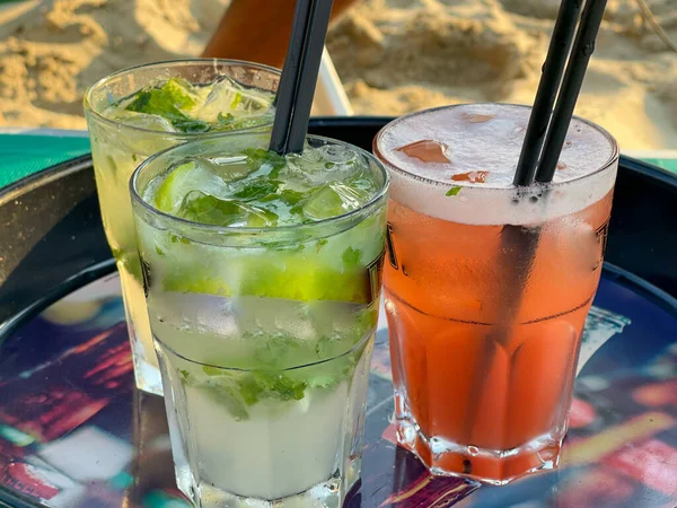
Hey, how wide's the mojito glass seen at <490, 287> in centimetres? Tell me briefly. 7.5 cm
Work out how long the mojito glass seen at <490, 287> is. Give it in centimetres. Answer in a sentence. It's 13.3 cm long.
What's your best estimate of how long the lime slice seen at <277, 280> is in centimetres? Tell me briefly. Around 6.5 cm long.
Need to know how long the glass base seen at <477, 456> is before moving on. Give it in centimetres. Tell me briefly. About 5.8 cm, I think.
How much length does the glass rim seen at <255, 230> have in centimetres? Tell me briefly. 8.5 cm end to end.
